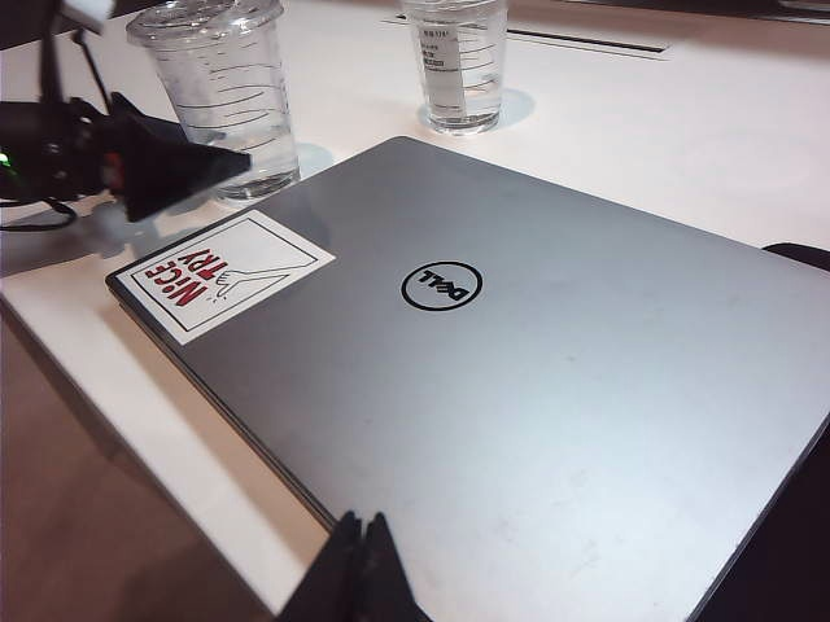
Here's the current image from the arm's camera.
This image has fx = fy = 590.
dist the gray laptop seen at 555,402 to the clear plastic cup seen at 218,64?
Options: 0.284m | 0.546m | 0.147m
0.284m

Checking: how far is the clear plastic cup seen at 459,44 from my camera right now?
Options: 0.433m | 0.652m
0.433m

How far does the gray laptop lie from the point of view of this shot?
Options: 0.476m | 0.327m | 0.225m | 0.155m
0.225m

